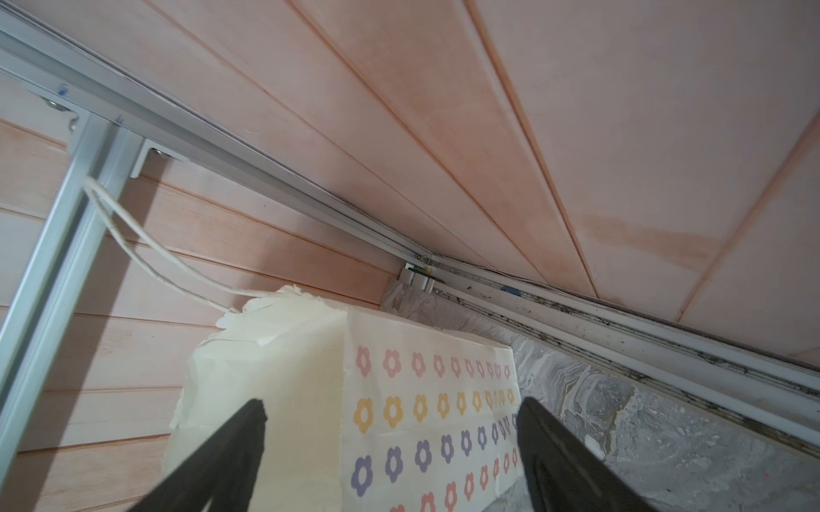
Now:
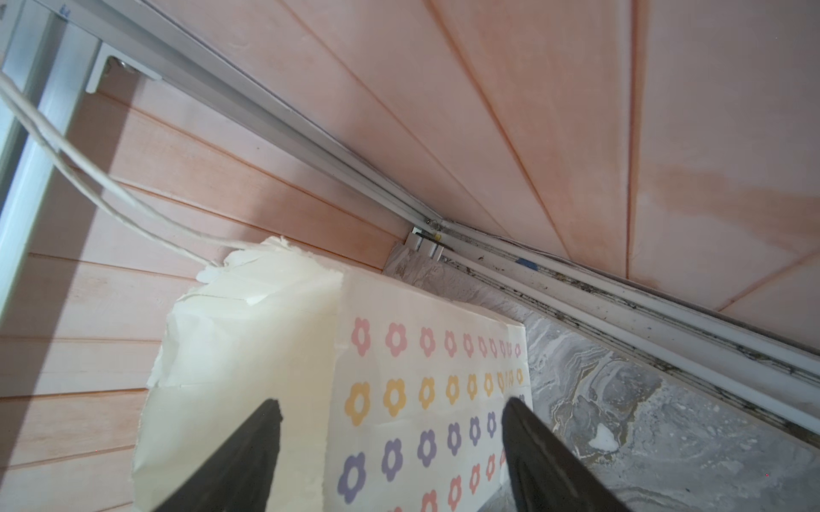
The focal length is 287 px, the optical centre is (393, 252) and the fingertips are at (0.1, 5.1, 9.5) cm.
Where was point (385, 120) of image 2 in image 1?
[374, 181]
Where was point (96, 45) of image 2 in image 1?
[141, 141]
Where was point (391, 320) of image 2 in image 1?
[387, 347]
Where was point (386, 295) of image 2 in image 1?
[383, 327]
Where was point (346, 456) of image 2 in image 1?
[356, 457]
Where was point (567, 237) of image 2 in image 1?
[539, 266]
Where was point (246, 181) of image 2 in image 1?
[254, 234]
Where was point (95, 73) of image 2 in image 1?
[139, 162]
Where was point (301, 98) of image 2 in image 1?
[302, 164]
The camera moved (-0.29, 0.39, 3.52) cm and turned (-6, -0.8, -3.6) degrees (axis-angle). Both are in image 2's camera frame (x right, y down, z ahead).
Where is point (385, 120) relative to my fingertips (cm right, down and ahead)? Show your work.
Match in image 1: (374, 181)
Lens distortion: small, but non-square pixels can throw off triangulation
Depth by eye ~ 18.8 cm
Right of the camera ~ -0.5 cm
Down from the camera ~ -8.1 cm
From the fingertips = (right, down, depth) - fingertips = (-0.5, -8.1, 18.8) - (0.1, 5.1, 9.5) = (-0.6, -13.2, 9.3) cm
If I closed now, would that point be between the fingertips? no
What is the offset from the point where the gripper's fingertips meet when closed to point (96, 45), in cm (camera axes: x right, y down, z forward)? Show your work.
Match in image 1: (141, 141)
Lens distortion: small
With the camera's turn undone = (141, 141) rotated by (6, 0.8, 3.6) degrees = (144, 90)
Shift in x = 144 - 96 = 48 px
Pixels from centre = 144 - 393 = -249 px
Depth = (focal length * move right - pixels from centre * move ahead) / shift = (287 * (-0.29) - (-249) * 3.52) / 48 = (-83.23 - (-876.48)) / 48 = 793.25 / 48 = 16.5 cm
Right of the camera ~ -17.1 cm
Down from the camera ~ -11.2 cm
From the fingertips = (right, down, depth) - fingertips = (-17.1, -11.2, 16.5) - (0.1, 5.1, 9.5) = (-17.2, -16.3, 7.0) cm
If I closed now, would that point be between the fingertips? no
